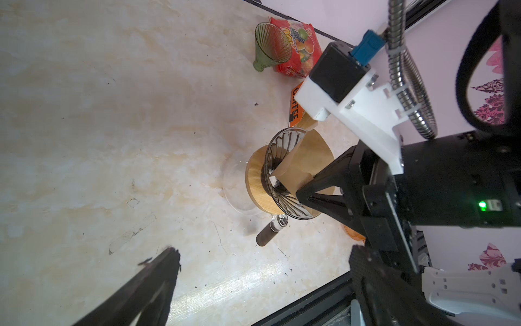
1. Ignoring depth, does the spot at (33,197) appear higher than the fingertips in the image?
Yes.
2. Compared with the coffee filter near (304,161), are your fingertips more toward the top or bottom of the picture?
Bottom.
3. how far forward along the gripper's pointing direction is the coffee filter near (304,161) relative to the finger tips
~5 inches.
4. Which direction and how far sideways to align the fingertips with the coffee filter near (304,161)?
Right by 2 inches.
